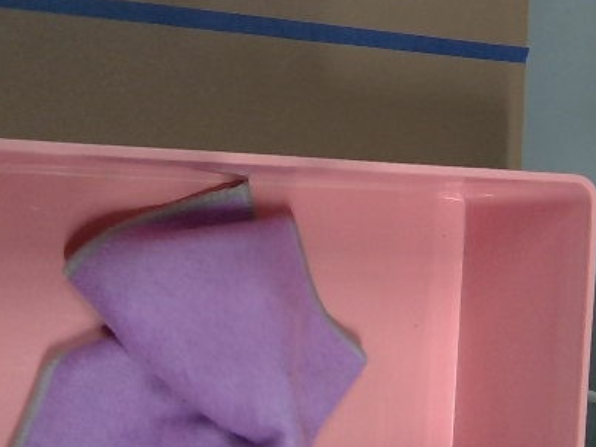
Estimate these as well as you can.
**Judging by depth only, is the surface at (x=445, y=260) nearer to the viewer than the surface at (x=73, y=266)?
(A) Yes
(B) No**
(B)

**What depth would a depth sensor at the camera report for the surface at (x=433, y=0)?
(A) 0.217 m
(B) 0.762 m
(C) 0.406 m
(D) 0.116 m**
(C)

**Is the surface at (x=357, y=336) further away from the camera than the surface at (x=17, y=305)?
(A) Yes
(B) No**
(A)

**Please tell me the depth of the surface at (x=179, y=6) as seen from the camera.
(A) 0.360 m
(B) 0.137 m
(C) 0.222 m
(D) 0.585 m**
(A)

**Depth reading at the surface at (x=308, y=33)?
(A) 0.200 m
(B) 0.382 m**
(B)

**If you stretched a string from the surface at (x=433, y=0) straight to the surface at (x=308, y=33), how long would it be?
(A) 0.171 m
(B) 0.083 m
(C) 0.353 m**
(B)

